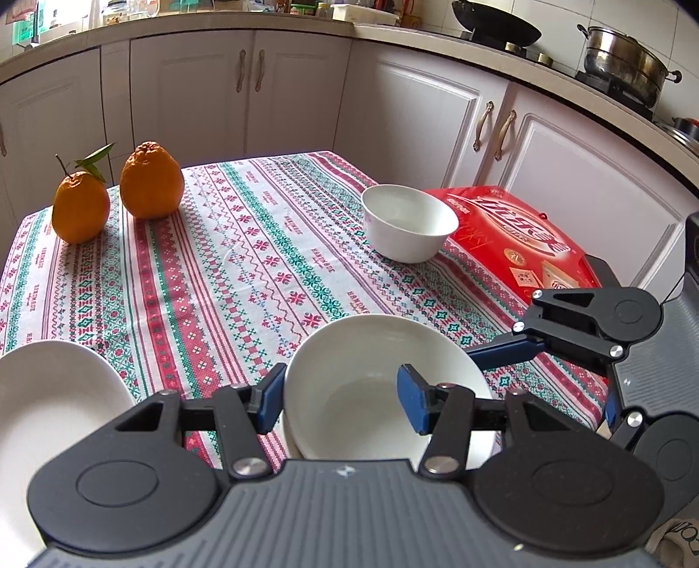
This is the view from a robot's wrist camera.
Is the red gift box less than 0.6 metres away from where the picture was taken? Yes.
Find a wide white bowl and give the pixel. (363, 406)
What distance is there between pixel (144, 279) and pixel (478, 180) in m? Approx. 0.807 metres.
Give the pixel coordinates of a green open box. I can't find the green open box in this picture.
